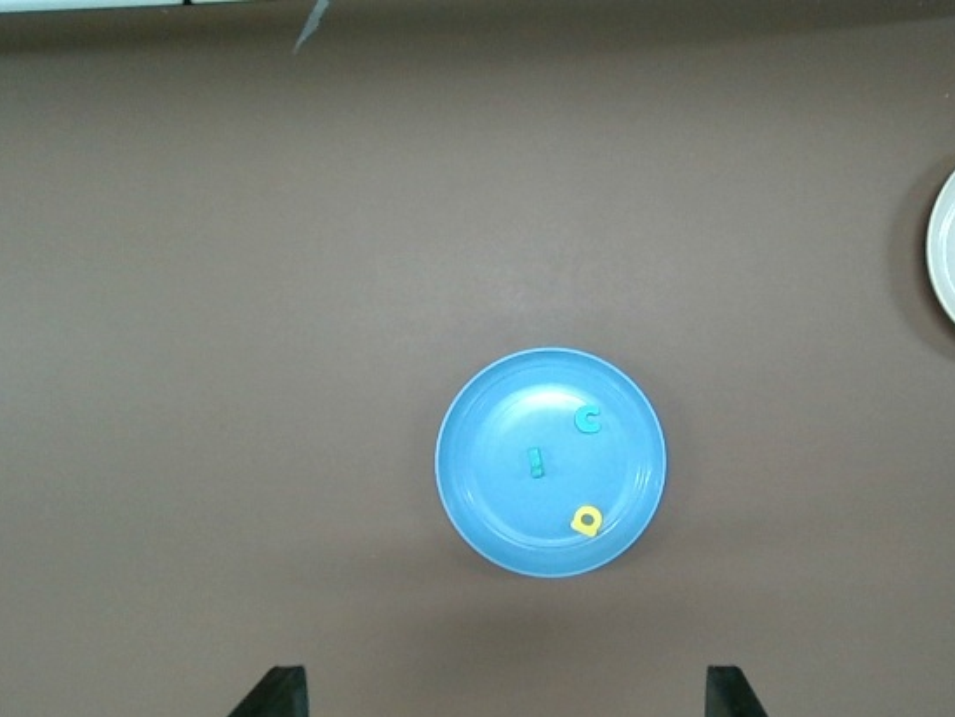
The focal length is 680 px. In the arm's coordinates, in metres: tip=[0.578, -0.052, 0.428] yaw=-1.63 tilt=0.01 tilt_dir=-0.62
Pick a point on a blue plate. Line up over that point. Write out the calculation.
Blue plate: pixel (468, 524)
Spot straight below the gripper: (537, 459)
Offset right in the image ~ -0.060 m
Offset up in the image ~ -0.055 m
Image right, in the arm's axes = (cos(yaw), sin(yaw)) = (cos(-1.63), sin(-1.63)) = (-0.059, -0.998)
Image up, in the arm's axes = (-sin(yaw), cos(yaw)) = (0.998, -0.059)
Move = offset right * image right + offset up * image up = -0.060 * (-0.059, -0.998) + (-0.055) * (0.998, -0.059) = (-0.051, 0.063) m
New position = tip + move = (0.578, -0.052) + (-0.051, 0.063) = (0.527, 0.011) m
Length of the move = sqrt((-0.051)**2 + 0.063**2) = 0.081 m
Lined up before the move (within 0.02 m)? 0.081 >= 0.02, so no
